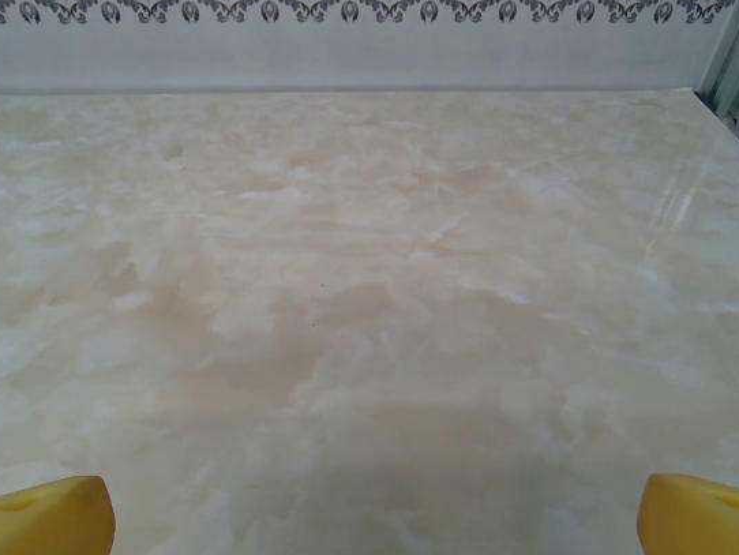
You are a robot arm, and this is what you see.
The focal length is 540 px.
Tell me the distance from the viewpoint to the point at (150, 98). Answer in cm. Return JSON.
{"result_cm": 39.5}
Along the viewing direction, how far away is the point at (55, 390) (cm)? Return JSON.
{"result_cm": 21.1}
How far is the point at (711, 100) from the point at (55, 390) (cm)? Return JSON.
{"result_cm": 49.8}
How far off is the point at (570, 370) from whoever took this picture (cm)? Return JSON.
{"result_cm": 21.8}
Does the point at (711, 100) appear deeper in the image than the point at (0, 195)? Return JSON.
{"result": true}
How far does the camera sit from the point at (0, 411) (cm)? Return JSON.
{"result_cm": 20.3}
